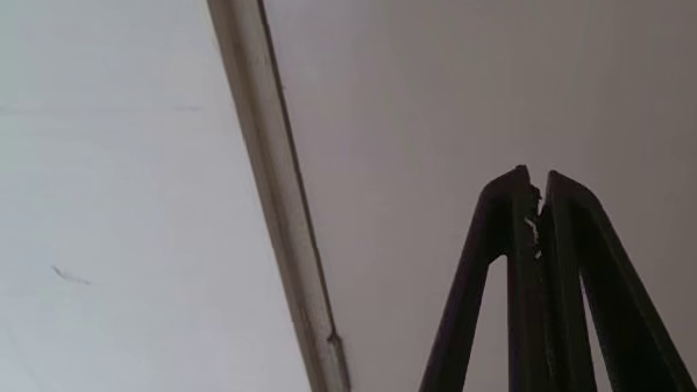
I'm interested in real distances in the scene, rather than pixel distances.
**How far do you reckon the spot at 588,25 is from the spot at 464,35? No need to be exact.**
Approx. 114 mm

**What's the distance from my viewpoint to the spot at 588,25? No need to be exact.**
Approx. 675 mm

**I need to know: is the spot at 619,106 over 900 mm from the camera?**
No

**Determine whether the spot at 464,35 is positioned at a distance of less than 400 mm from the camera.**
No

**Which has more distance from the camera: the spot at 563,83 or the spot at 47,175?**
The spot at 47,175

**What's the camera's distance to the spot at 177,247? No need to be exact.**
Approx. 928 mm

